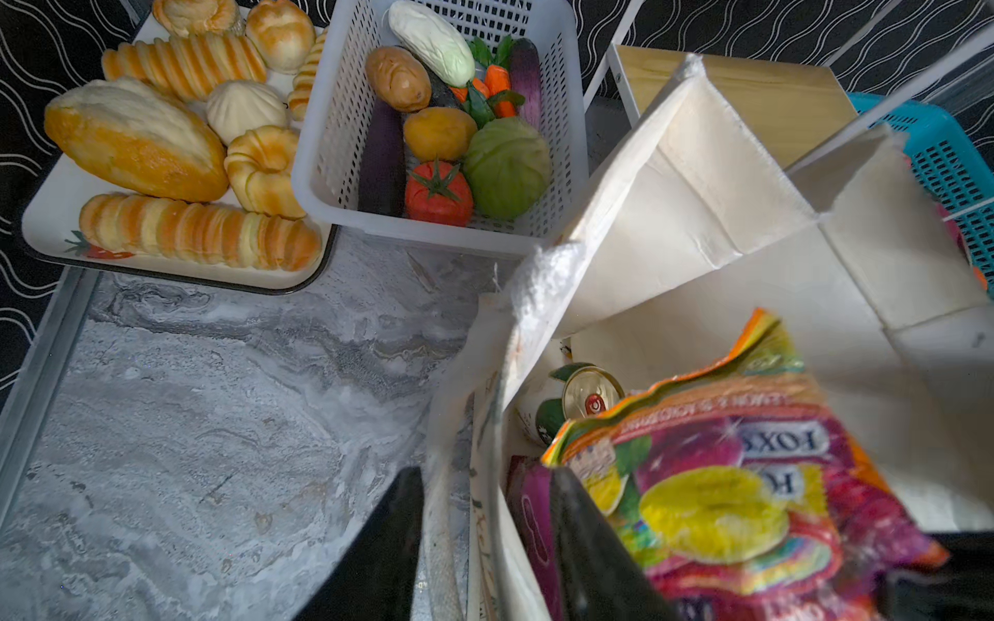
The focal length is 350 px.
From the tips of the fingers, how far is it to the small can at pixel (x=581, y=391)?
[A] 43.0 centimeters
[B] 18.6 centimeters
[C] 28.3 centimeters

B

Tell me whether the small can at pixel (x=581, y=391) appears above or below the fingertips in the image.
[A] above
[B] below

A

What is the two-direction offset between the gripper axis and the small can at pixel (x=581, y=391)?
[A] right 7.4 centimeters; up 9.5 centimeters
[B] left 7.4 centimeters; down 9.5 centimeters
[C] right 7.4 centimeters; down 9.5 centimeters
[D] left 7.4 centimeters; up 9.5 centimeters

C

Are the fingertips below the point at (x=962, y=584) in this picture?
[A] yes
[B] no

B

